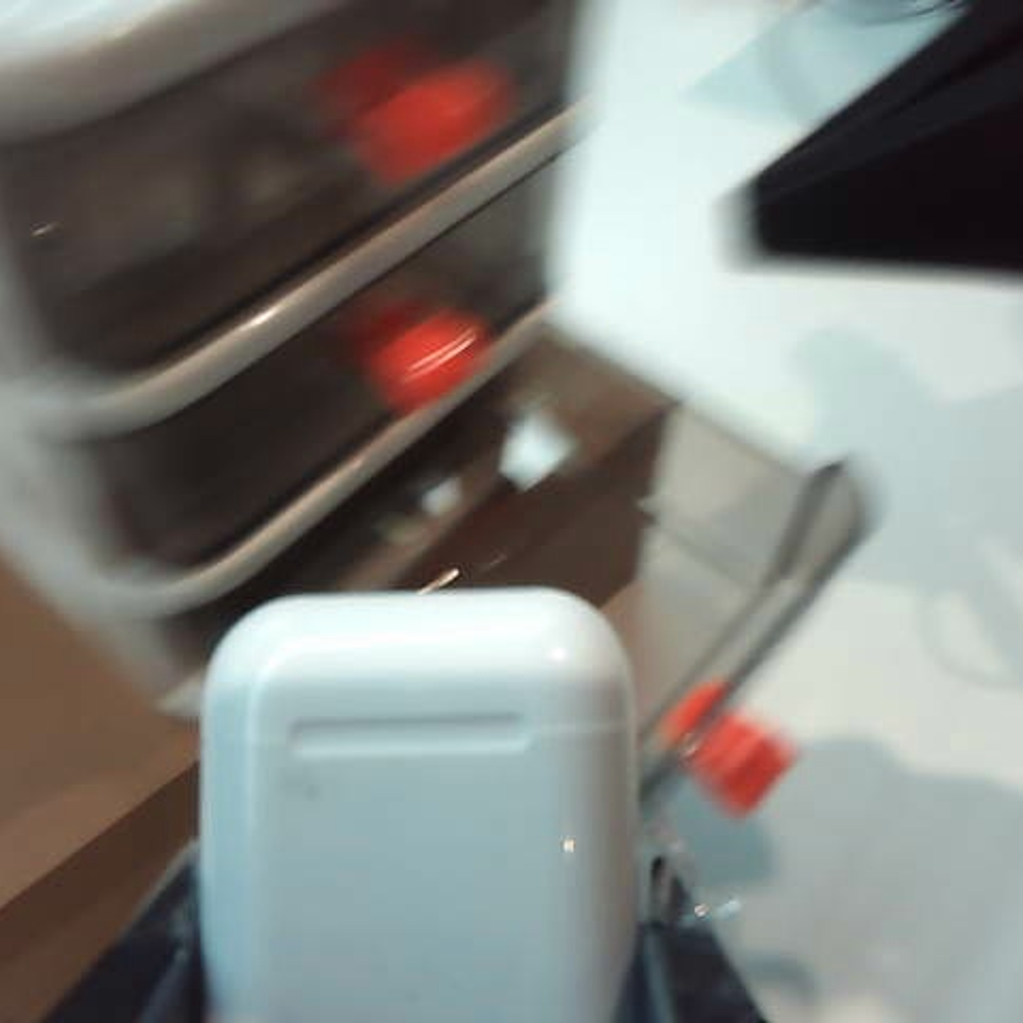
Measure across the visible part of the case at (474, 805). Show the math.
Actual span ≈ 4.3 cm
Edge pixels: (201, 805), (638, 805)
Span in the image = 638 − 201 = 437 px
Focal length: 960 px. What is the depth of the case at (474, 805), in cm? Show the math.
Depth = focal length × actual span ÷ span in the image = 960 × 4.3 ÷ 437 = 9.4 cm
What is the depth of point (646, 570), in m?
0.37
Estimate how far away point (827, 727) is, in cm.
33.2
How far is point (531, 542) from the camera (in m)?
0.29
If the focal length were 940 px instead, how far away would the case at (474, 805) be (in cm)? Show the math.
Depth = focal length × actual span ÷ span in the image = 940 × 4.3 ÷ 437 = 9.2 cm
